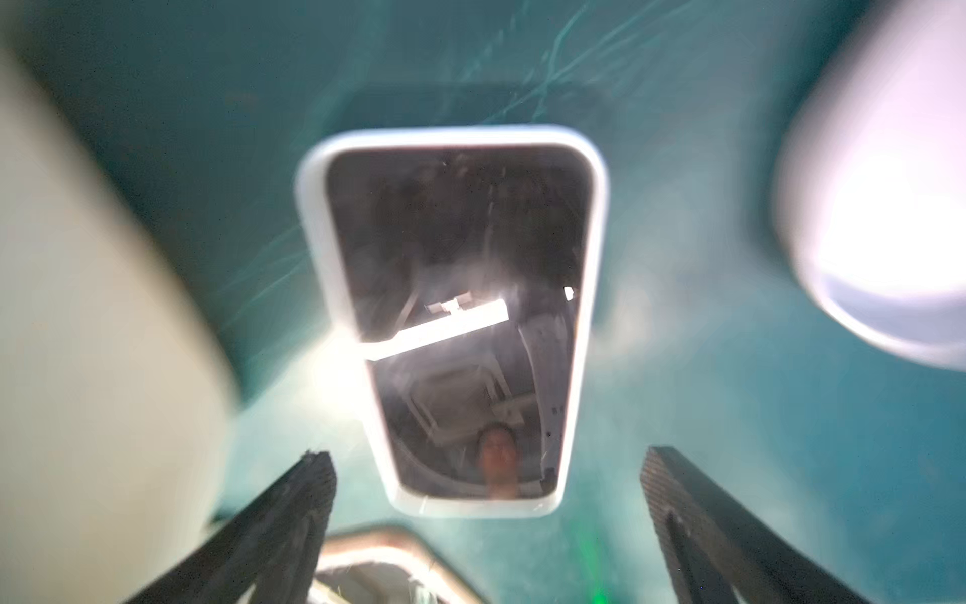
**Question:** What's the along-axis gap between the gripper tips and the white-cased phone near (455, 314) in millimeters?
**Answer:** 36mm

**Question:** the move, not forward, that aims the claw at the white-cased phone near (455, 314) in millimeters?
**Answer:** left 10mm / up 29mm

